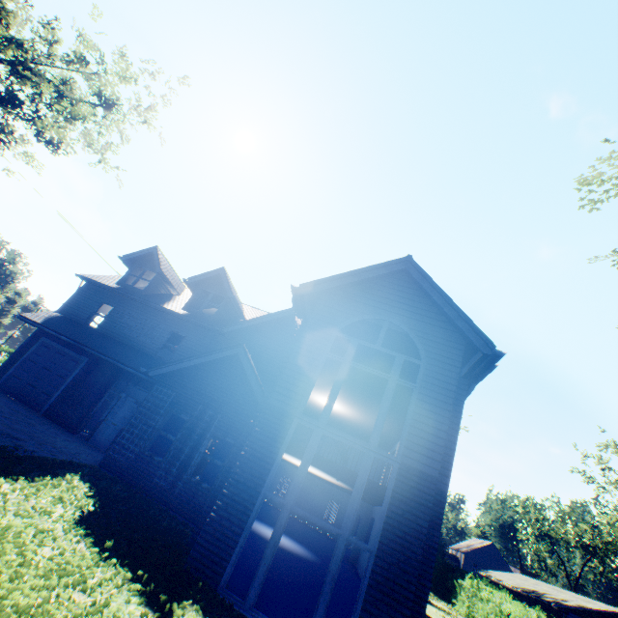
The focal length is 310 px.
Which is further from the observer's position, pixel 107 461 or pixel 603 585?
pixel 603 585

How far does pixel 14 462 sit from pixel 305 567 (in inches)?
389

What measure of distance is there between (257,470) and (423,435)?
3.82 m

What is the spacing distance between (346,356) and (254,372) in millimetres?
4522

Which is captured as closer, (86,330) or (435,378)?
(435,378)

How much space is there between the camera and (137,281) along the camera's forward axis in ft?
61.4

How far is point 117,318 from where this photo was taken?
17031 millimetres

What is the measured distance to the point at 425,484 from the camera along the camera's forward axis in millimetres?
6488

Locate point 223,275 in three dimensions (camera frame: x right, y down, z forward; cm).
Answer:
(-490, -191, 1770)

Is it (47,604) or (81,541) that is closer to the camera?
(47,604)

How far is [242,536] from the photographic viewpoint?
6.23 metres

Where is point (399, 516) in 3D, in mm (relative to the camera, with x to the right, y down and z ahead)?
(1819, 4174, 6227)

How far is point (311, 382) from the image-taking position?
785cm

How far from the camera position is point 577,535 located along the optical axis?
5222 centimetres

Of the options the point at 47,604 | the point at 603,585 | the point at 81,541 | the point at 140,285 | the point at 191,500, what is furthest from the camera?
the point at 603,585

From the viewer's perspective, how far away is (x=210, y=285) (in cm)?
1806

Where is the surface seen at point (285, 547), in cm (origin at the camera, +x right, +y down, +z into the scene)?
(-100, 1007, 1307)

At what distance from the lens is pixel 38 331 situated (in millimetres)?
16859

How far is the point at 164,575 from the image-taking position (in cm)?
559

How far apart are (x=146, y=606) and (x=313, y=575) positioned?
26.2 feet

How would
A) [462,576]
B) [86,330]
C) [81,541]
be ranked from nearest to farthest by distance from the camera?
[81,541] < [86,330] < [462,576]

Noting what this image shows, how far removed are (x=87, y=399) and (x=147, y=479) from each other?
22.4 feet

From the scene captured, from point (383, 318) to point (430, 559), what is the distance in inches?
220
